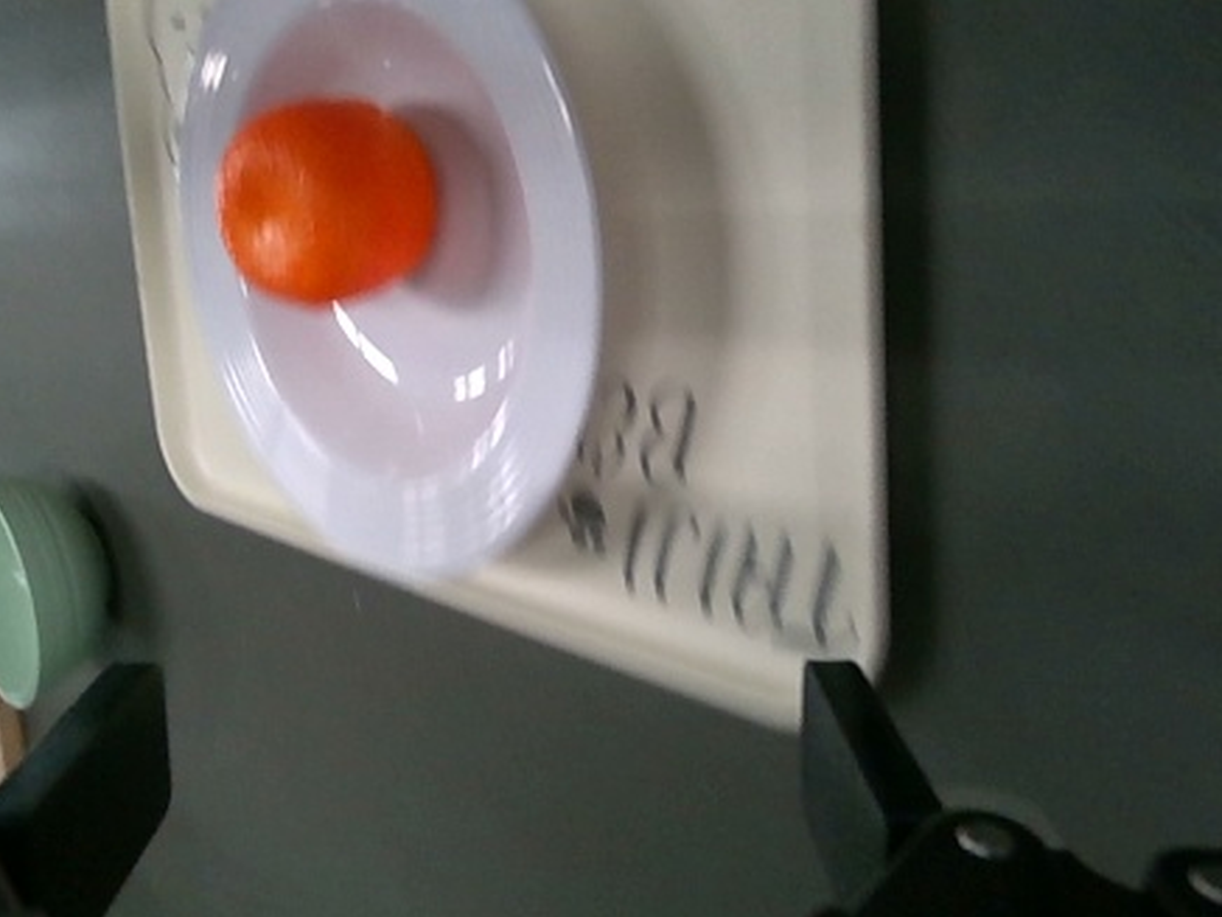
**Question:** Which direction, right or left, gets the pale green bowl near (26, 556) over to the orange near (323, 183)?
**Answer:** Right

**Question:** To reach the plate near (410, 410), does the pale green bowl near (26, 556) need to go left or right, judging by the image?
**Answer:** Right

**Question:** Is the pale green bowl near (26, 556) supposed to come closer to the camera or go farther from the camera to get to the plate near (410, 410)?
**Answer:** Closer

